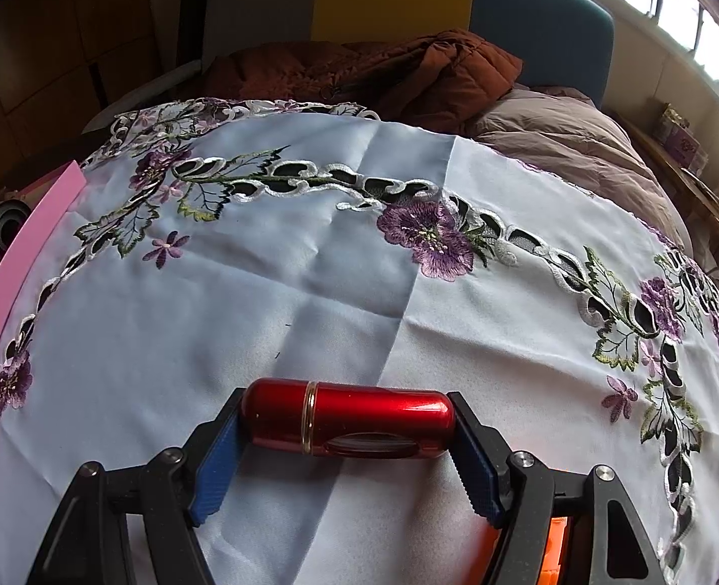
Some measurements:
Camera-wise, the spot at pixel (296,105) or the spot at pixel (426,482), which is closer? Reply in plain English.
The spot at pixel (426,482), it seems.

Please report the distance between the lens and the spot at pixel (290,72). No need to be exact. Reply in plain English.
Somewhere near 453 mm.

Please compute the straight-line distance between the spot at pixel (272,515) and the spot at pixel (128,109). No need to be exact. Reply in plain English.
roughly 849 mm

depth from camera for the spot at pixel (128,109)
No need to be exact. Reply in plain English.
Around 491 mm.

